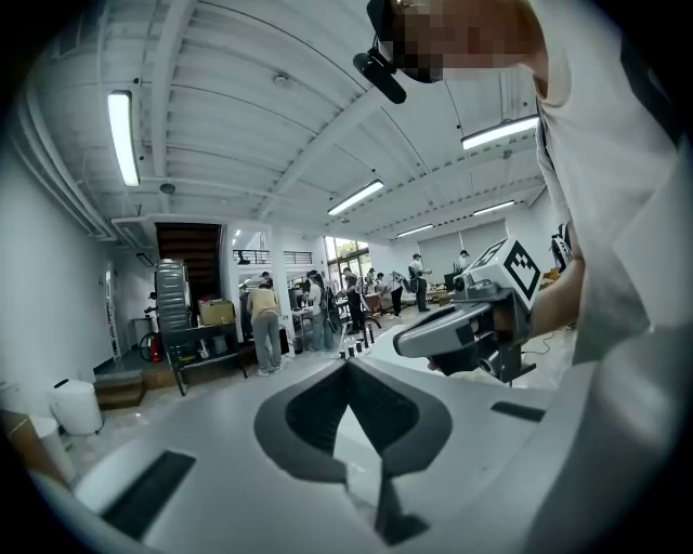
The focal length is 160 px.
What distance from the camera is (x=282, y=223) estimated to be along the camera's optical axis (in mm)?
3404

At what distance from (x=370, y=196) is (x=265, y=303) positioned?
289.3cm

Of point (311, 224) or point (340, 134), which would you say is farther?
point (311, 224)

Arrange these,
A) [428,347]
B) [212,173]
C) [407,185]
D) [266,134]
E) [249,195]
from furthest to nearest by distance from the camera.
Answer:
[407,185]
[249,195]
[212,173]
[266,134]
[428,347]

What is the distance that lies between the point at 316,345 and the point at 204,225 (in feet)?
10.785

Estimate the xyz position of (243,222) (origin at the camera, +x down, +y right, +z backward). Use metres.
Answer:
(-1.100, -2.003, -2.812)

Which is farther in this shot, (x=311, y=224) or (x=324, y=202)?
(x=311, y=224)

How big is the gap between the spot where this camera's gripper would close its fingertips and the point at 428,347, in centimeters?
8.9

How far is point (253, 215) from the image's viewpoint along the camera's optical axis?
2.918m

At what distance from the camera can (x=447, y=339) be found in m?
0.144

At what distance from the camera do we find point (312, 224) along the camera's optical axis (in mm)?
4029

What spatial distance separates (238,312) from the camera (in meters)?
2.814

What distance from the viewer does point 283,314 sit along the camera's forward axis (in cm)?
314.9

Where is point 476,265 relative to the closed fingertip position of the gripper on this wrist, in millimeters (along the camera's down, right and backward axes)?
(-71, 166, -74)

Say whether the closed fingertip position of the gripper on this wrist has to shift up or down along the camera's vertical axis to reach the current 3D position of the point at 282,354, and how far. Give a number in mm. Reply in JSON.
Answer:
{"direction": "down", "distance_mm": 1262}

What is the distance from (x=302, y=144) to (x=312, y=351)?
333.5 centimetres

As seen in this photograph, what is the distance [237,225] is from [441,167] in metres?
4.031

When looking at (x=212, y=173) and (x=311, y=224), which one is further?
(x=311, y=224)

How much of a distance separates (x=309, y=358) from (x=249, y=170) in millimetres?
3105

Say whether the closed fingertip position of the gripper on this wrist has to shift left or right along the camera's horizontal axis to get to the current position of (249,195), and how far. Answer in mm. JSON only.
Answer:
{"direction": "left", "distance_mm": 1672}

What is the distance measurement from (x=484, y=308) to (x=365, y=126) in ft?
7.497

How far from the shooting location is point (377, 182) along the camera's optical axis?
2.261 m

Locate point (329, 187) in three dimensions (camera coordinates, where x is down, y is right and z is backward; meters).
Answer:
(-1.653, -0.293, -2.750)

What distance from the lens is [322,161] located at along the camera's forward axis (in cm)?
205.0

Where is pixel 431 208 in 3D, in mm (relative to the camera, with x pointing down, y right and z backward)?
(-1993, 2418, -4133)

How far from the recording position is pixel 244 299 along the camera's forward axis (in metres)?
2.932

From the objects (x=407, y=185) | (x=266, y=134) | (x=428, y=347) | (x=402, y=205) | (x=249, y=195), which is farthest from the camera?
(x=402, y=205)
